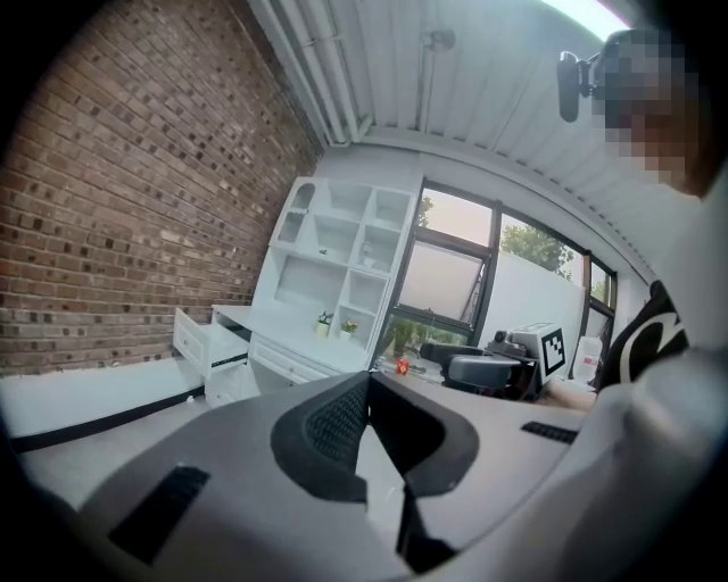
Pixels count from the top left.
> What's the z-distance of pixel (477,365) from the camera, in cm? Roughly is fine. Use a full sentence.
Pixel (477,365) has a depth from the camera of 16 cm.
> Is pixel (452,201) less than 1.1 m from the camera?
no
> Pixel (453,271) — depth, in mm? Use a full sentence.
The depth of pixel (453,271) is 1696 mm.
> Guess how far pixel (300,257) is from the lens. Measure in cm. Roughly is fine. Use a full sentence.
From where the picture was taken, pixel (300,257) is about 142 cm away.
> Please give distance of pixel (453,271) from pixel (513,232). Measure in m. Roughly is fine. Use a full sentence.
Between pixel (453,271) and pixel (513,232), the distance is 0.93 m.
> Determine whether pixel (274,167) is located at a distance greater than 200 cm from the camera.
no
